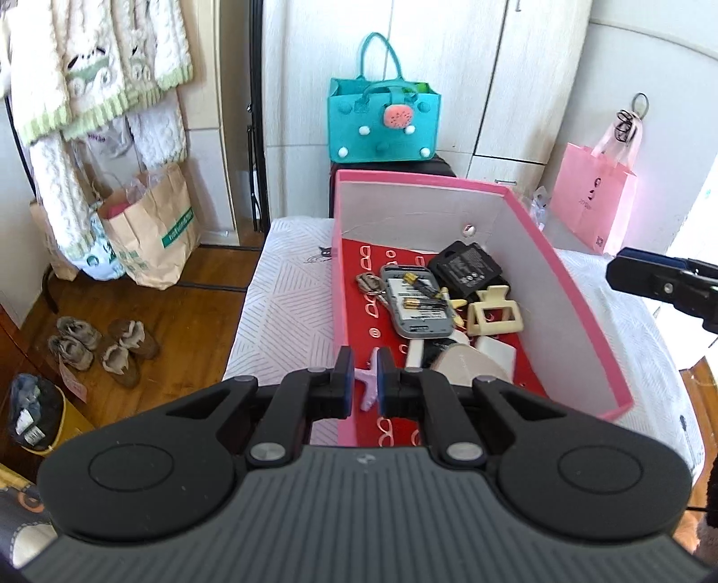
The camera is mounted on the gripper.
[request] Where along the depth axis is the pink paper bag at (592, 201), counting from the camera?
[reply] ~84.8 cm.
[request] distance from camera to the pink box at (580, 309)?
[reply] ~24.9 cm.
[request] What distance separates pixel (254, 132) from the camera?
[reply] ~102.6 cm.
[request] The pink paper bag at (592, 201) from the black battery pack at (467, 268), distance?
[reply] ~80.1 cm.
